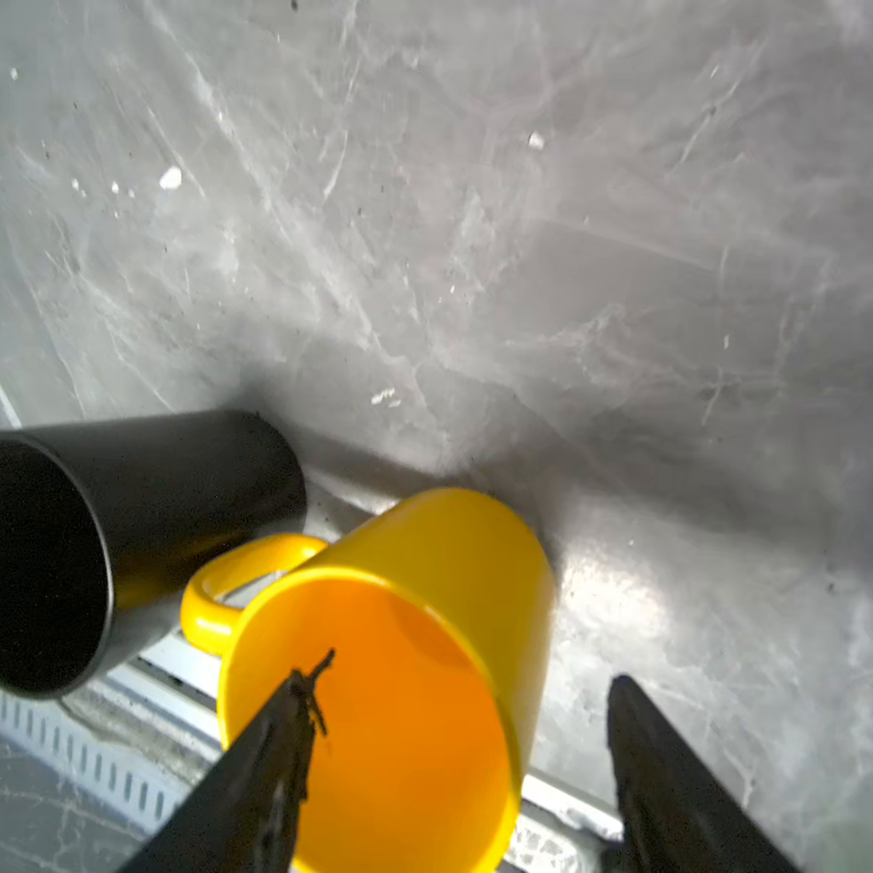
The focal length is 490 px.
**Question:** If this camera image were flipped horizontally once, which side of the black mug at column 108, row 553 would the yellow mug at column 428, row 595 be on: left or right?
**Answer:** left

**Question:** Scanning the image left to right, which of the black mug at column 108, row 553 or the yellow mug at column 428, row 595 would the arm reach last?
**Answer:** the yellow mug

